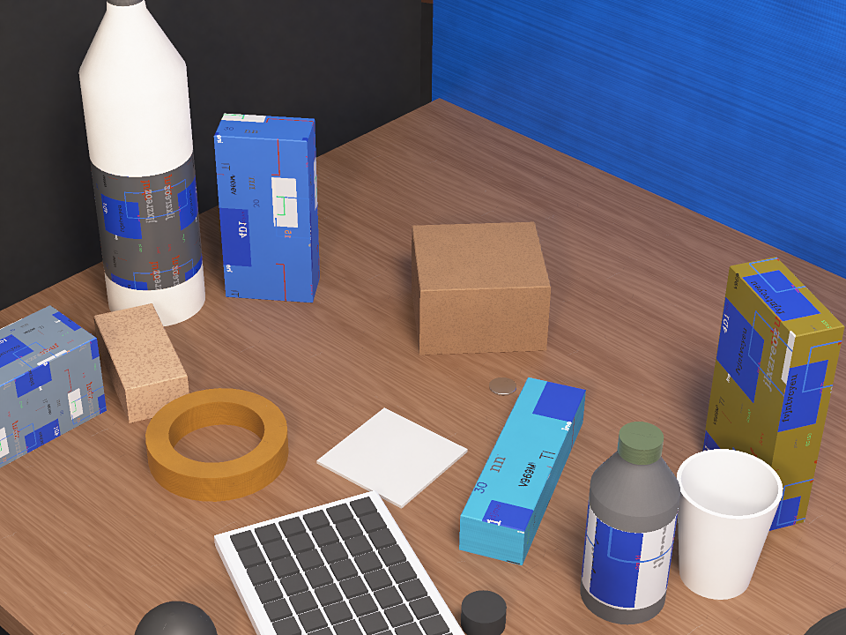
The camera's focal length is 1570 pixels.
- How far is the tile at pixel (392, 457) away from the box at pixel (268, 206), in cm?
- 27 cm.
- Is the bottle at pixel (630, 529) at a shallower depth than the tile at pixel (392, 457)? True or false?
- True.
- In this photo, does the box at pixel (268, 206) lie less than 300 cm from the point the shot was taken from? True or false?
- True.
- Depth to the point at (548, 520), please. Measure in cm.
- 120 cm.
- What's the distance to the point at (667, 509) from the camera position, in cm?
- 106 cm.
- What's the z-distance of the point at (549, 572) from the camera, in cm?
- 115 cm.
- Guess how far the point at (171, 419) is from the lens. Measure in cm.
- 126 cm.
- Where along the depth axis is the point at (78, 132), counting from the camera, in cm?
- 146 cm.
